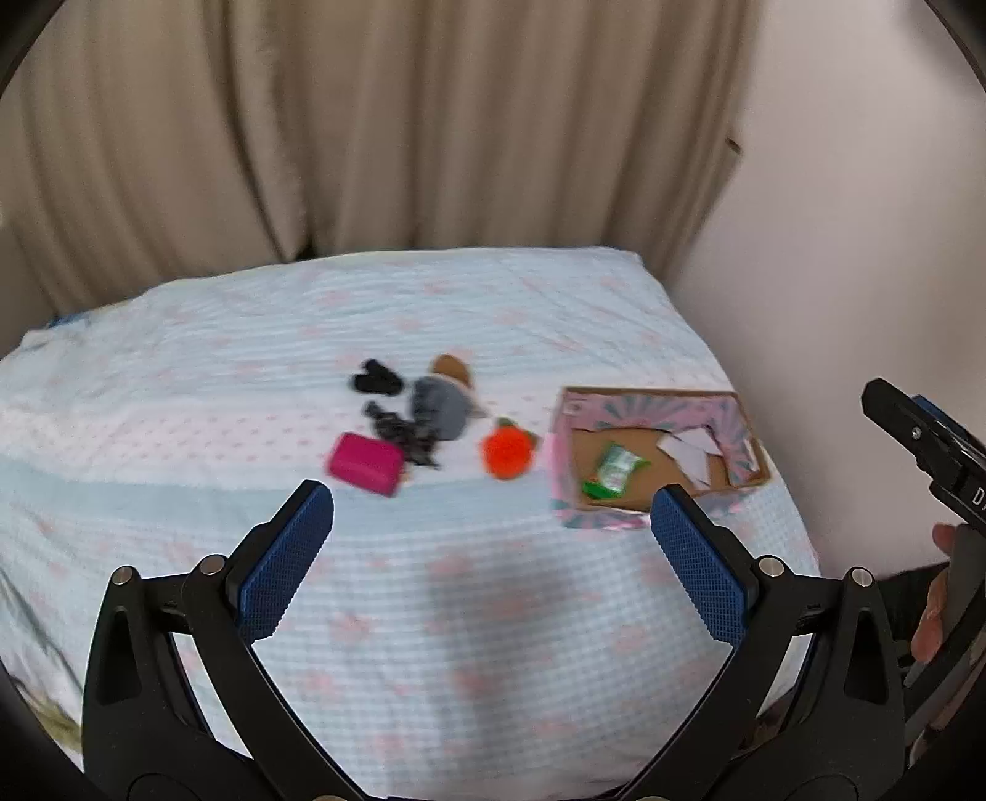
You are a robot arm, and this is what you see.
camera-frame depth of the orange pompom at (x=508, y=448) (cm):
53
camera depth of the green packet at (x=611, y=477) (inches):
20
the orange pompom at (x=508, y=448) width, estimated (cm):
8
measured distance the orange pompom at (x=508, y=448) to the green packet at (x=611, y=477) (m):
0.15
